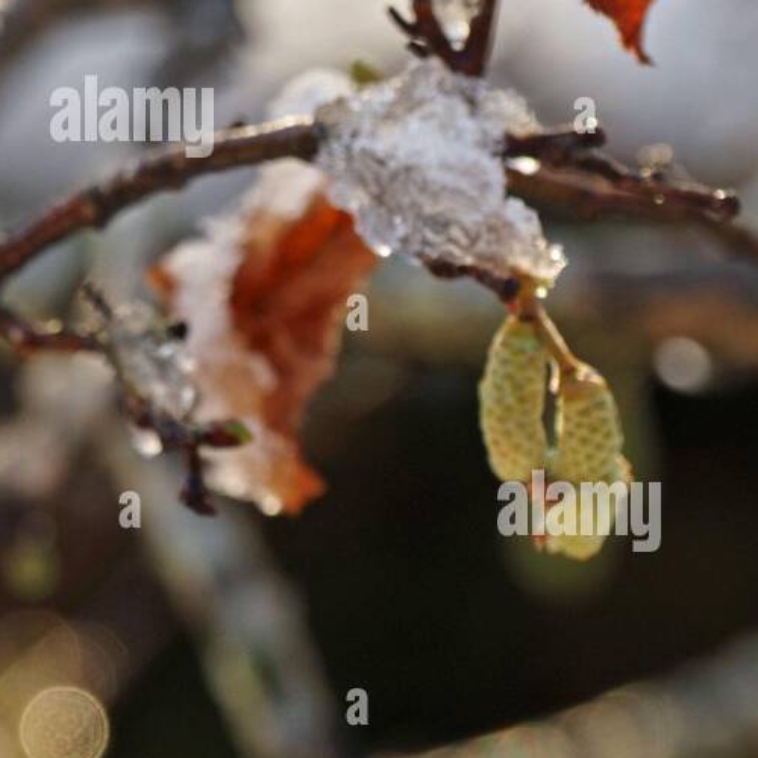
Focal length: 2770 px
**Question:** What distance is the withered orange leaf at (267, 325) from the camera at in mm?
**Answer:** 283 millimetres

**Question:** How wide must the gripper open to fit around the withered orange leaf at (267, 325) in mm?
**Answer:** 17 millimetres

